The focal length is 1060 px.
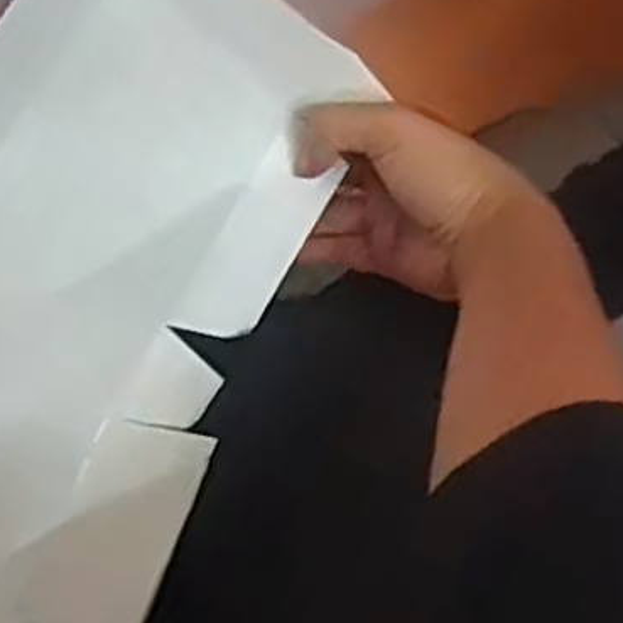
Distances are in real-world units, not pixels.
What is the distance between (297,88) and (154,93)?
2.55 inches

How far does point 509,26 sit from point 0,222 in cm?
90.3

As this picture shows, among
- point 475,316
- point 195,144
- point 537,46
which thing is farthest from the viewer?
point 537,46

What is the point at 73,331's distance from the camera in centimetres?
43.3

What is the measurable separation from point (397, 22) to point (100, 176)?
788 mm

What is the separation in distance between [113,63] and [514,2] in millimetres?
870

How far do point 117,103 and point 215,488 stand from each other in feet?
0.535

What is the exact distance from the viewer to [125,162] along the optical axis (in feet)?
1.388

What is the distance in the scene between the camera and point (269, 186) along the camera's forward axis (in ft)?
1.522

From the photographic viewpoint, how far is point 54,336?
1.405ft

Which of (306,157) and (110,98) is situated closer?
(110,98)

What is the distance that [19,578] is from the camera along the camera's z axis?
0.423 m

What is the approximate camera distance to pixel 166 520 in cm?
44.5

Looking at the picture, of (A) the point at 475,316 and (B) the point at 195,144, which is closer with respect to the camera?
(A) the point at 475,316

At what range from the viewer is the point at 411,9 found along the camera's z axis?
1.139m

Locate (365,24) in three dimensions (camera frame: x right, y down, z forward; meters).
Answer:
(0.055, -0.297, 1.117)

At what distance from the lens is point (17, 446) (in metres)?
0.424

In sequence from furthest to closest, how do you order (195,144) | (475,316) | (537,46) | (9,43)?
(537,46), (195,144), (475,316), (9,43)

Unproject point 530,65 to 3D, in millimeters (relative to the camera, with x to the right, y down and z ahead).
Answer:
(246, -277, 1220)

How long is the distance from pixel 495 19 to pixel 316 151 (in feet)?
2.609

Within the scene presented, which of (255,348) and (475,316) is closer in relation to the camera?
(475,316)

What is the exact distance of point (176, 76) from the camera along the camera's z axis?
0.419 m

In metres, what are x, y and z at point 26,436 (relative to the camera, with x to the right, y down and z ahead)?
(-0.116, 0.051, 0.425)
